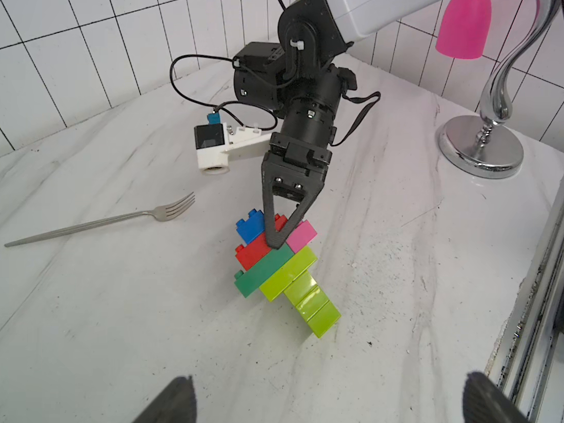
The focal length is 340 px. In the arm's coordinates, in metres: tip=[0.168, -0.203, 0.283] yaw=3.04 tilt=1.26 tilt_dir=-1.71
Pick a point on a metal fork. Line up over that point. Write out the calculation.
Metal fork: at (110, 221)
Where the gripper would land: below the picture
Error right in the picture: about -0.243 m
Error up in the picture: about 0.253 m
Picture right, in the arm's axes = (cos(yaw), sin(yaw)) = (cos(3.04), sin(3.04)) = (-0.995, 0.101)
Picture up, in the arm's axes = (-sin(yaw), cos(yaw)) = (-0.101, -0.995)
Move = error right * picture right + error up * picture up = -0.243 * (-0.995, 0.101) + 0.253 * (-0.101, -0.995) = (0.216, -0.276) m
New position = tip + move = (0.168, -0.203) + (0.216, -0.276) = (0.384, -0.479) m
Distance to move = sqrt(0.216^2 + (-0.276)^2) = 0.350 m
Lined up before moving (within 0.02 m)? 0.350 >= 0.02, so no
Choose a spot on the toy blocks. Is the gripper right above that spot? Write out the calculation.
Toy blocks: at (303, 293)
Where the gripper would land: below the picture
Error right in the picture: about 0.003 m
Error up in the picture: about 0.155 m
Picture right, in the arm's axes = (cos(yaw), sin(yaw)) = (cos(3.04), sin(3.04)) = (-0.995, 0.101)
Picture up, in the arm's axes = (-sin(yaw), cos(yaw)) = (-0.101, -0.995)
Move = error right * picture right + error up * picture up = 0.003 * (-0.995, 0.101) + 0.155 * (-0.101, -0.995) = (-0.019, -0.154) m
New position = tip + move = (0.168, -0.203) + (-0.019, -0.154) = (0.149, -0.357) m
Distance to move = sqrt((-0.019)^2 + (-0.154)^2) = 0.155 m
Lined up (within 0.02 m)? 0.155 >= 0.02, so no
